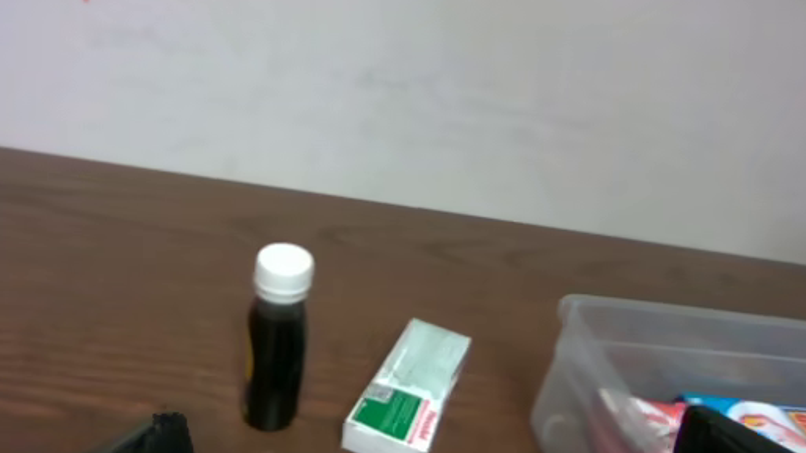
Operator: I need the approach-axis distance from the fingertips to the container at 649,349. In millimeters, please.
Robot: 239 mm
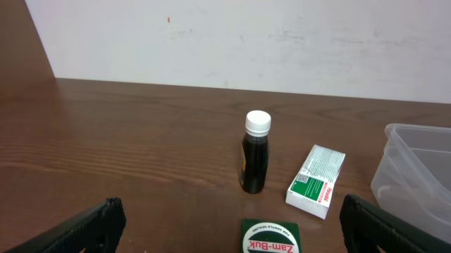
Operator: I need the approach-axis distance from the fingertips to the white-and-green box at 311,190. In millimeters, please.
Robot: 152 mm
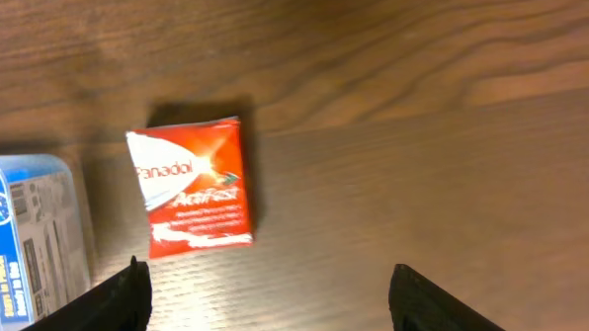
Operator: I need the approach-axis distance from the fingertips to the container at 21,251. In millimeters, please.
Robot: 66 mm
